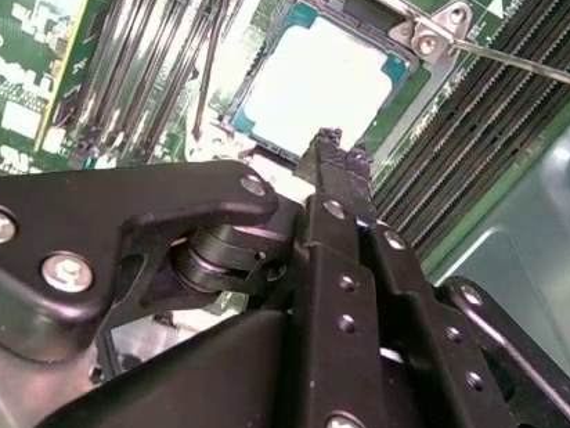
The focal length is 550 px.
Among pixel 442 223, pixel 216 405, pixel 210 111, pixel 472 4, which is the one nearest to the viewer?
pixel 216 405

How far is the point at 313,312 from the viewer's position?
0.266 ft

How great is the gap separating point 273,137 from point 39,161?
0.099 metres

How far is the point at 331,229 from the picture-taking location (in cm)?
11.2

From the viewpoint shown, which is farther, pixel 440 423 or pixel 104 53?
pixel 104 53

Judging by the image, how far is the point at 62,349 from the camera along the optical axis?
69mm

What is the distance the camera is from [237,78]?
0.198 m

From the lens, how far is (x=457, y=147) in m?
0.212

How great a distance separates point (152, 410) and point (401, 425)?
0.120 feet

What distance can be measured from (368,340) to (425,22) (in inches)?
5.32

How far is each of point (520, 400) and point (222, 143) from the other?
0.142m

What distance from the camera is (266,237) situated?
110 millimetres

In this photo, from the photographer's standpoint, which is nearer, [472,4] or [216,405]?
[216,405]

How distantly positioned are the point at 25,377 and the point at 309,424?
35mm

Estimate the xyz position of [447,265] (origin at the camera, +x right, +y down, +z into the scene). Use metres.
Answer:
(0.072, 0.023, 0.243)

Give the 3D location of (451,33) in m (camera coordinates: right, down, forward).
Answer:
(0.056, -0.061, 0.185)

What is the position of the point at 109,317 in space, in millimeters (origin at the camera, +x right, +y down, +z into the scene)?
(-30, 18, 95)

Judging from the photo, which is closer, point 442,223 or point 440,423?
point 440,423

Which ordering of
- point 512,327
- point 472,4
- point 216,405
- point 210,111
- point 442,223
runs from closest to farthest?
point 216,405
point 512,327
point 472,4
point 210,111
point 442,223

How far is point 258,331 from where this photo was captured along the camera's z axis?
0.082m

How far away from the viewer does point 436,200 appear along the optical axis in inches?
8.88

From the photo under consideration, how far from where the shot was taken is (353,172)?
152 millimetres
